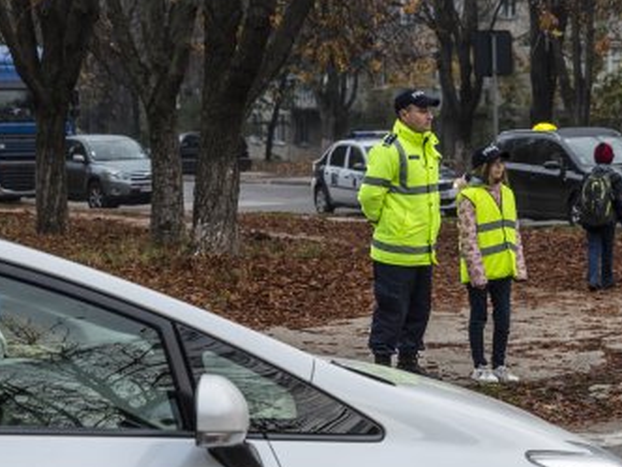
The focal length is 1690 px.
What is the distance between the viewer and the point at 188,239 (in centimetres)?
2145

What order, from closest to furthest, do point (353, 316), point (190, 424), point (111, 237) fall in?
point (190, 424), point (353, 316), point (111, 237)

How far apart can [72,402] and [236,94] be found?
1494 centimetres

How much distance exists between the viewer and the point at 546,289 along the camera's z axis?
57.3 feet

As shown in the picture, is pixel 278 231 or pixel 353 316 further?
pixel 278 231

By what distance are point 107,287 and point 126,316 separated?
0.08 metres

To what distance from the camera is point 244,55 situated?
729 inches

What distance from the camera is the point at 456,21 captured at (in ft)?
154

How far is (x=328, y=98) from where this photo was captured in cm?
6842

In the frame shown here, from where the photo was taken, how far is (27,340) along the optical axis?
413 cm

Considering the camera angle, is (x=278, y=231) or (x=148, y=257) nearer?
(x=148, y=257)

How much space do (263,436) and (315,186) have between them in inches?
1298

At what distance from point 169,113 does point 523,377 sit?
12.2 metres

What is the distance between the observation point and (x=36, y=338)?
4132 millimetres

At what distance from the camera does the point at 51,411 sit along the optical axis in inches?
160

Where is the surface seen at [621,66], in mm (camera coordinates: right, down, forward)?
(10408, -5614, 56127)

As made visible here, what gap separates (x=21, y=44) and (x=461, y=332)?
43.8 ft

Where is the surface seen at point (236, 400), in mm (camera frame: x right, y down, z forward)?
(-167, 380, 3887)

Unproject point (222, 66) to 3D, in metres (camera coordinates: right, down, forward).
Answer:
(-0.99, -1.87, 19.12)

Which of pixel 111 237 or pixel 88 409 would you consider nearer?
pixel 88 409

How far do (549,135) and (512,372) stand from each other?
17133mm

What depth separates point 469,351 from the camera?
12911 millimetres

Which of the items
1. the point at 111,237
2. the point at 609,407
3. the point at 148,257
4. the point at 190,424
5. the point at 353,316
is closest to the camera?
the point at 190,424
